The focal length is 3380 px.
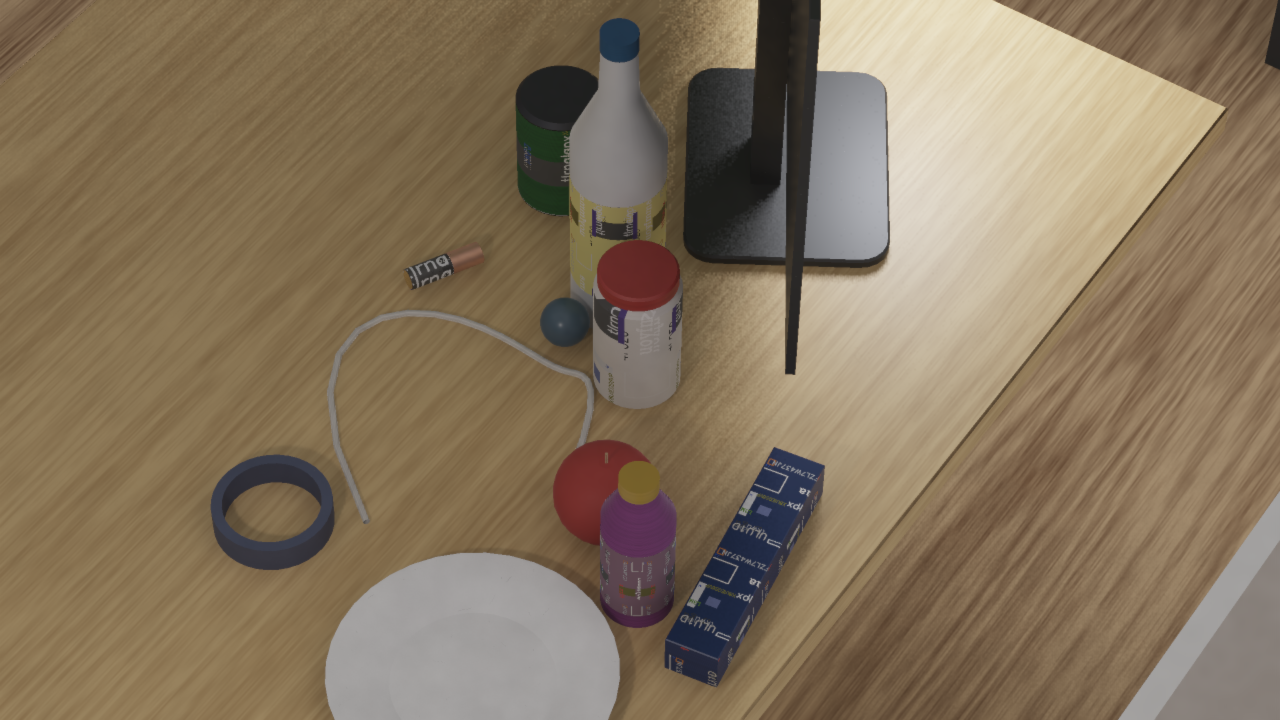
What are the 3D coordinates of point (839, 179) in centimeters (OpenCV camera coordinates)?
(16.6, -15.0, 281.3)

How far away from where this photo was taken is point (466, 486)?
2.61m

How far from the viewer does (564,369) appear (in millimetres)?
2683

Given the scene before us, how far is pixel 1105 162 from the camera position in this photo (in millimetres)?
2843

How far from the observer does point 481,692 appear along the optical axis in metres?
2.48

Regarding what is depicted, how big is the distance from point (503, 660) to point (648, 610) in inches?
4.49

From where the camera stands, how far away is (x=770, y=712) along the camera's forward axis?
133.67 inches

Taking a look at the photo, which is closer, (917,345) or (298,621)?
(298,621)

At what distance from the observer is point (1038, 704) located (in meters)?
3.40

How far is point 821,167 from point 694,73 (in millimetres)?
159

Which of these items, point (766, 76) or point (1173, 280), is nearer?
point (766, 76)

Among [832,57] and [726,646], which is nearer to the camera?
[726,646]

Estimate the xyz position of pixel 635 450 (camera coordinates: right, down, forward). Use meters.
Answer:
(-0.003, 0.068, 2.555)

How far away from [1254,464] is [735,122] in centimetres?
99.8

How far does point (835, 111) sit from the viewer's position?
286.4 cm

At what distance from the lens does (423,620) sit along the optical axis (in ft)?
8.28

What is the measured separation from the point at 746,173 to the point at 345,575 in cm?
51.6
